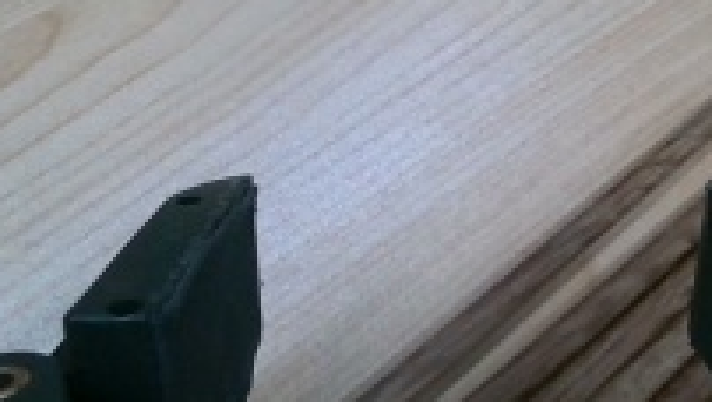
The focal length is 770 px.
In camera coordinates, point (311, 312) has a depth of 128 millimetres.
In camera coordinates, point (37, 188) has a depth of 135 millimetres.
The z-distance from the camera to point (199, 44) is 150 millimetres.
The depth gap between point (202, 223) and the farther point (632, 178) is 57 millimetres.
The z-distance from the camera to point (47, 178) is 136 millimetres.
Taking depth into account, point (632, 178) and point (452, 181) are 34 millimetres apart.
